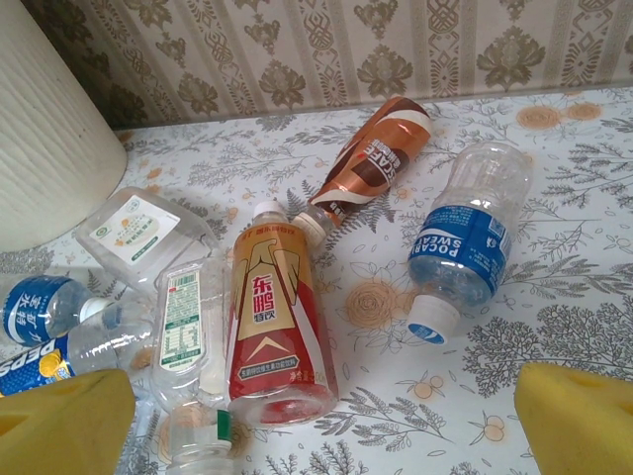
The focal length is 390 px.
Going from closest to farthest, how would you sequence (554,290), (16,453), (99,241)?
(16,453) < (554,290) < (99,241)

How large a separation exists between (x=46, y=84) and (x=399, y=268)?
1.401 feet

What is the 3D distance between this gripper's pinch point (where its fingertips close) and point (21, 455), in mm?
58

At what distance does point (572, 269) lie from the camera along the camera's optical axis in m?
0.286

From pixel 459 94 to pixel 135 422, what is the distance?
0.486 m

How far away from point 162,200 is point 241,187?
3.62 inches

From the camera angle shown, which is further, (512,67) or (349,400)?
(512,67)

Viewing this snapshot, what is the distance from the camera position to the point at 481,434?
236 mm

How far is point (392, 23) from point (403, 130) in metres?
0.165

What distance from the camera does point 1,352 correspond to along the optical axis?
38.8 centimetres

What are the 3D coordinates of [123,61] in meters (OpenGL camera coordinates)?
(-0.289, 0.258, -0.564)

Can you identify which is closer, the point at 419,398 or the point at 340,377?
the point at 419,398

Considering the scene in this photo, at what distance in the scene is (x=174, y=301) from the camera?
0.286m

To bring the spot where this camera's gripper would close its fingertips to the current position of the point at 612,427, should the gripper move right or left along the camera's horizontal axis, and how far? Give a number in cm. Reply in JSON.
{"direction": "right", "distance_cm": 4.8}

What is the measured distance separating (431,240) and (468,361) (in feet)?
0.288

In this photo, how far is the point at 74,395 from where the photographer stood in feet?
0.247

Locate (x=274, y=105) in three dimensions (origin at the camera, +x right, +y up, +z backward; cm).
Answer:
(-6.5, 19.1, -56.0)

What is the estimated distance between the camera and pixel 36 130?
0.411 meters

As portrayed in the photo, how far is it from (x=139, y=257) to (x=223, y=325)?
0.398 ft

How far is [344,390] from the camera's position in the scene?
0.275 meters

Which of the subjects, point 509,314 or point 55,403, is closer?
point 55,403

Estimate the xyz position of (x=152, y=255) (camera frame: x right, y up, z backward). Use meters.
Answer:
(-0.146, -0.016, -0.338)

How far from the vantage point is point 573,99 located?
0.396 m

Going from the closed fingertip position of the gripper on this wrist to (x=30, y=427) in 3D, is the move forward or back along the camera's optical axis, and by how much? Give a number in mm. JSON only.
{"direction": "back", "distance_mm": 29}

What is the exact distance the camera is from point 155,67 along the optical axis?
558 millimetres

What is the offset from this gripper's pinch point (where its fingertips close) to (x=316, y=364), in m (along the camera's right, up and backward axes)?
(-0.003, -0.041, -0.139)

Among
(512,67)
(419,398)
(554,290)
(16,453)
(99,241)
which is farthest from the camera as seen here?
(512,67)
